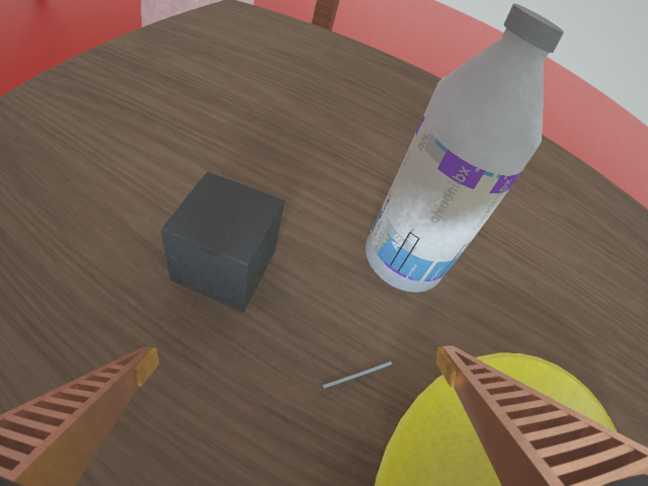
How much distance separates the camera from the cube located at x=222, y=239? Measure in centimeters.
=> 21
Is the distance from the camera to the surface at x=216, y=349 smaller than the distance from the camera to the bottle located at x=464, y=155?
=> no
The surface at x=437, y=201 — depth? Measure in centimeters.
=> 22
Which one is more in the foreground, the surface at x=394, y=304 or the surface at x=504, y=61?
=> surface at x=504, y=61
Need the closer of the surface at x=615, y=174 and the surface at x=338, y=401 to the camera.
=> surface at x=338, y=401
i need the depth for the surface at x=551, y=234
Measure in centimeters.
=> 37
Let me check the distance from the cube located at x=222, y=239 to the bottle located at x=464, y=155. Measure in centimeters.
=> 14
